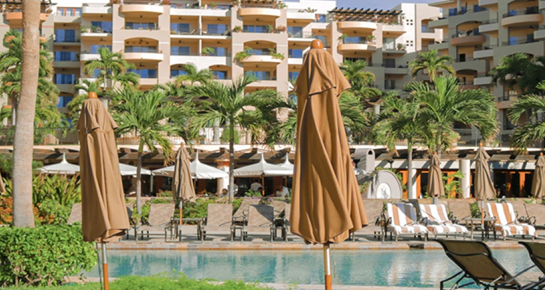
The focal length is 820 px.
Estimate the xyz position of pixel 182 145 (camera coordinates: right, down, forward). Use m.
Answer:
(-2.58, 0.03, 23.79)

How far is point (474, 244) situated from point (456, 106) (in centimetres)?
2253

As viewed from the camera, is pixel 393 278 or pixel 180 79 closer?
pixel 393 278

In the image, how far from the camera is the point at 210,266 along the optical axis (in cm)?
1672

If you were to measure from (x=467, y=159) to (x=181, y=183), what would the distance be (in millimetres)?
18846

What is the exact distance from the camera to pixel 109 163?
8.01m

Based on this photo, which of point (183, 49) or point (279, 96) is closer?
point (279, 96)

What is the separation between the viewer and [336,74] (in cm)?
558

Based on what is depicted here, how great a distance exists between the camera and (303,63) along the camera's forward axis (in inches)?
215

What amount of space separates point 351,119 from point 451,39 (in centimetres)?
3972

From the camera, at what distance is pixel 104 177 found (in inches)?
312

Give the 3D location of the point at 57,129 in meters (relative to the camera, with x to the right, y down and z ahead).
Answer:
(-13.55, -0.97, 52.82)

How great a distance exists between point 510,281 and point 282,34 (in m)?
64.3

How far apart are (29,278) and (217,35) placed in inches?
2468

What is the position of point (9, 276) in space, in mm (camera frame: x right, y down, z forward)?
(-3413, 1718, 10821)

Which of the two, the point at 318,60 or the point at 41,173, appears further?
the point at 41,173

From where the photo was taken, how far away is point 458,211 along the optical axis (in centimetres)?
2328

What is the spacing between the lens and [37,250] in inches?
424

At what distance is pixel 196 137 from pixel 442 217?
1886 cm

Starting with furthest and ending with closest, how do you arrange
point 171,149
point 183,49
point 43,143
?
point 183,49, point 43,143, point 171,149

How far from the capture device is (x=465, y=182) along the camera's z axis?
39865 millimetres

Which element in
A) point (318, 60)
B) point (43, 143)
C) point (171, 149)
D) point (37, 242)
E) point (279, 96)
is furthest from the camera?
point (43, 143)

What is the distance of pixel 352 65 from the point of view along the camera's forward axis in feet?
208
